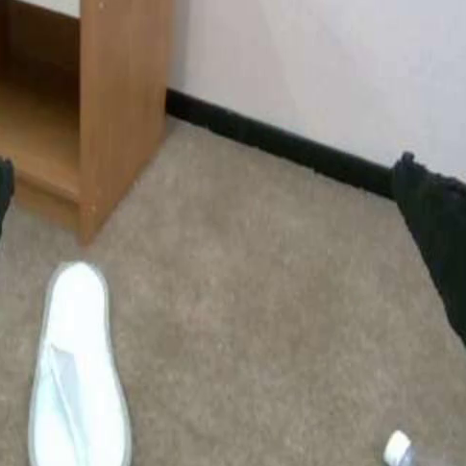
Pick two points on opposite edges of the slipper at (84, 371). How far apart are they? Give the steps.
Actual size ≈ 9.4 cm
Opposite edges: (35, 371), (116, 371)
Size in the image = 116 - 35 = 81 px
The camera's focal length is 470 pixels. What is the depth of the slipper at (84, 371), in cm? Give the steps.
Distance from the camera = focal length * actual size / size in the image = 470 * 9.4 / 81 = 54.5 cm
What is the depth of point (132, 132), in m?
0.81
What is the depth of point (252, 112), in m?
0.97
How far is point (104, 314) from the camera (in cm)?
61.5
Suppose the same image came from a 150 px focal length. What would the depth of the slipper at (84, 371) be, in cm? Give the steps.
Distance from the camera = focal length * actual size / size in the image = 150 * 9.4 / 81 = 17.4 cm
